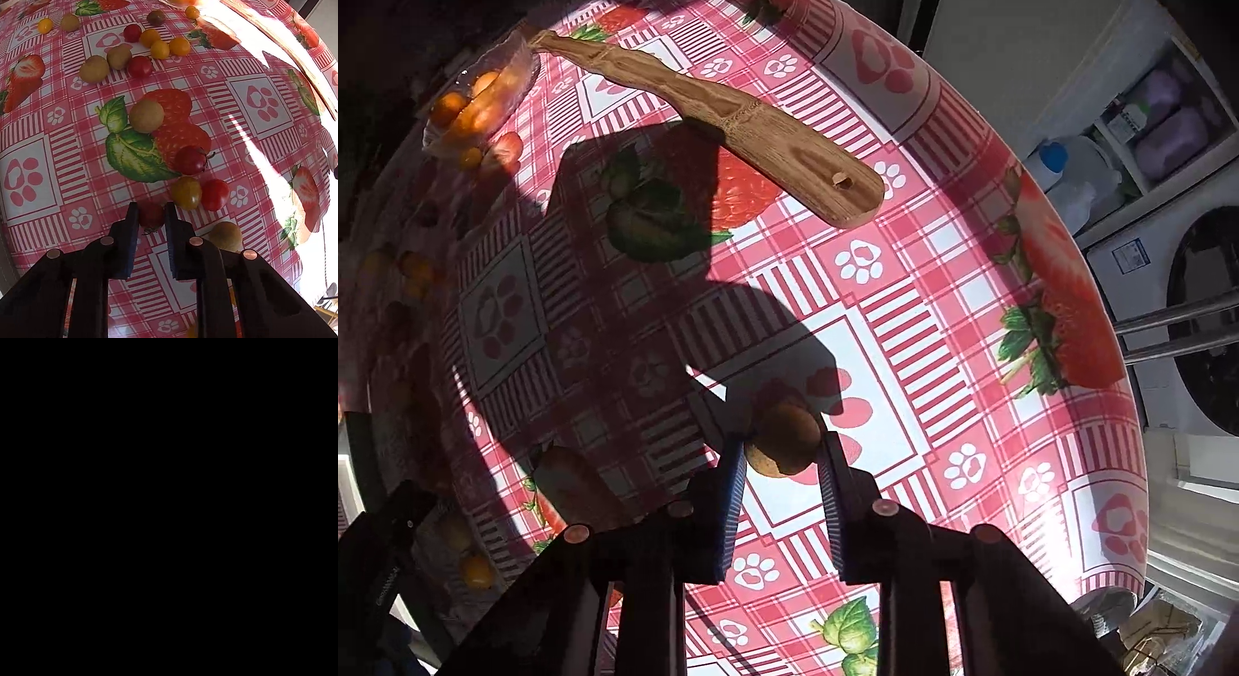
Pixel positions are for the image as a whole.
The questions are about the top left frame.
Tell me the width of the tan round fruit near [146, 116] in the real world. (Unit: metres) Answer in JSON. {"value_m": 0.025}
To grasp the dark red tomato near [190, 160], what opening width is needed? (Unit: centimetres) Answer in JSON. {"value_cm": 2.3}
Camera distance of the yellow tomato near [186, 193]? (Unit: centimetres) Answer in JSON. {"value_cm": 11.8}
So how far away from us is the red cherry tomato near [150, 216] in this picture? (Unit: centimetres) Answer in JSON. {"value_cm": 11.5}
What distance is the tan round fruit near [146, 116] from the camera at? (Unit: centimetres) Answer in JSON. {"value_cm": 12.1}
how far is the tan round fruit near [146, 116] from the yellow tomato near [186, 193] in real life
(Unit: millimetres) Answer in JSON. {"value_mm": 61}
